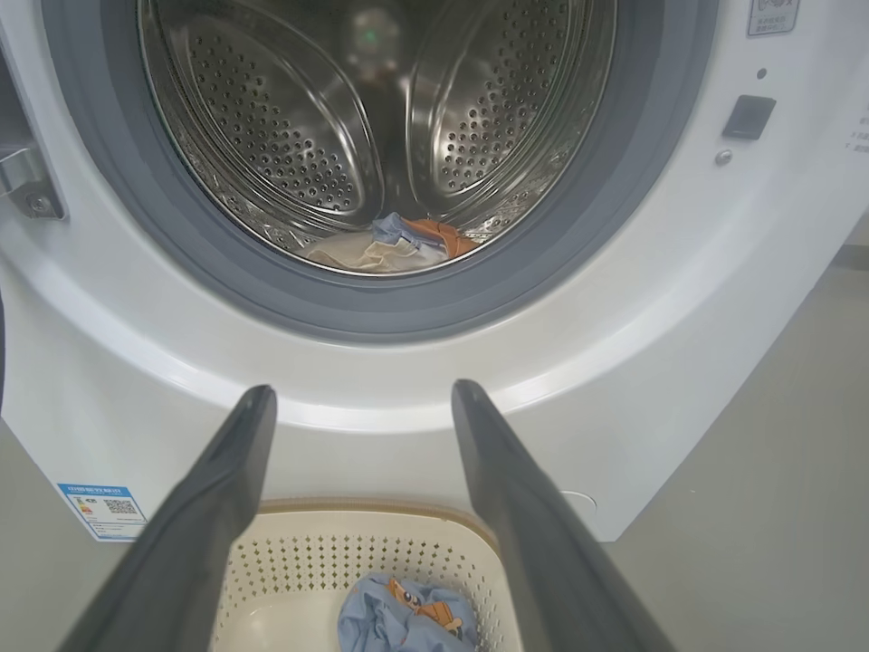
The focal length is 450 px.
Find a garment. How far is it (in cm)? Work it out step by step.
Pixel: (402, 617)
Opposite edges: (340, 612), (473, 612)
Apparent size = 473 - 340 = 133 px
True size: about 11.8 cm
Depth = focal length * true size / apparent size = 450 * 11.8 / 133 = 39.9 cm
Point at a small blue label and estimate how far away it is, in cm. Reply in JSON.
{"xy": [105, 505], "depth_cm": 43.7}
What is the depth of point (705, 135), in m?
0.24
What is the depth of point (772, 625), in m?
0.44
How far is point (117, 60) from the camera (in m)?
0.23
